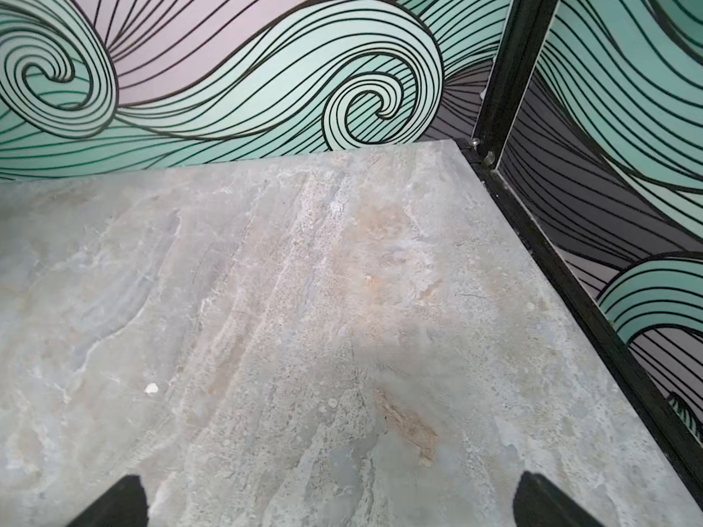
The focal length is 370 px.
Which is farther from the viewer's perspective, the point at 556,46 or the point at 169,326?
the point at 556,46

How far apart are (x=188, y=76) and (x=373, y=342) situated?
1.050 feet

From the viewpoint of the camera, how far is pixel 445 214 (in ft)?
1.212

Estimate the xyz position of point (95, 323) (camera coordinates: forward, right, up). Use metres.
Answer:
(0.272, -0.196, -0.043)

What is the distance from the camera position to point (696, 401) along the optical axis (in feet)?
0.957

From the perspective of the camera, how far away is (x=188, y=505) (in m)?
0.199

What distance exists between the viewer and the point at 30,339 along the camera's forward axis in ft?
0.854

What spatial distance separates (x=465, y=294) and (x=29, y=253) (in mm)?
379

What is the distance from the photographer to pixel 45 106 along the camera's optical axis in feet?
1.221

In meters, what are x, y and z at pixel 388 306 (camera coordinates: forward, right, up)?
(0.297, 0.028, -0.033)

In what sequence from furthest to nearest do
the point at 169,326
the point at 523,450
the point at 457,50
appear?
the point at 457,50, the point at 169,326, the point at 523,450

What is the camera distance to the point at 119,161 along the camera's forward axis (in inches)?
16.59

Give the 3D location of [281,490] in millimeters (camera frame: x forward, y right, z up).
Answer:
(208, -40, -122)

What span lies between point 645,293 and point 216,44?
1.445 ft

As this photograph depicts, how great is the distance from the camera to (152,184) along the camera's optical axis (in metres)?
0.384

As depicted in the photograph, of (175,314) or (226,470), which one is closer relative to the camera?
(226,470)

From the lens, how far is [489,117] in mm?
473

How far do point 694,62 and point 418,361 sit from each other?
0.872ft

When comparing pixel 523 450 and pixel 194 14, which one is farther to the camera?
pixel 194 14

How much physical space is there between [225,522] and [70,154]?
0.408m

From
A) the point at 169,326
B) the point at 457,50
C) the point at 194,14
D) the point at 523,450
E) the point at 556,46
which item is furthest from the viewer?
the point at 457,50

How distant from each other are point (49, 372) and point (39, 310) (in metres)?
0.060

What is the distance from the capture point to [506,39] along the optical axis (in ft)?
1.380
